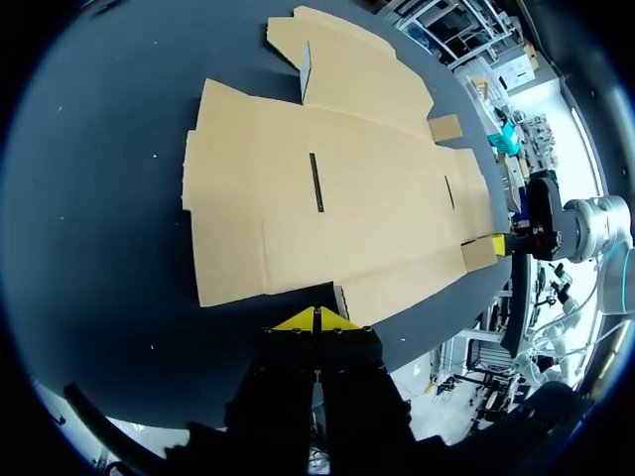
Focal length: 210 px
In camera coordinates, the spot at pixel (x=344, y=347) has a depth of 69 millimeters.
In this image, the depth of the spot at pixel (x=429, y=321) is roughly 181 millimeters.
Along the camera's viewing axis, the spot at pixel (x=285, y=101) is 138 millimeters out.
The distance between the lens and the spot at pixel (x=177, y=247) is 95 millimeters.
